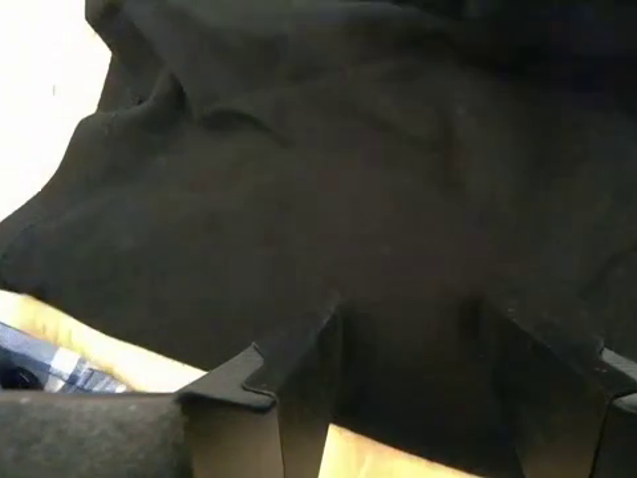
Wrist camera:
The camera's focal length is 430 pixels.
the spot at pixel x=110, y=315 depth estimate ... 125mm
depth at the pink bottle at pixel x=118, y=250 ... no pink bottle in this image
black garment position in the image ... x=373, y=199
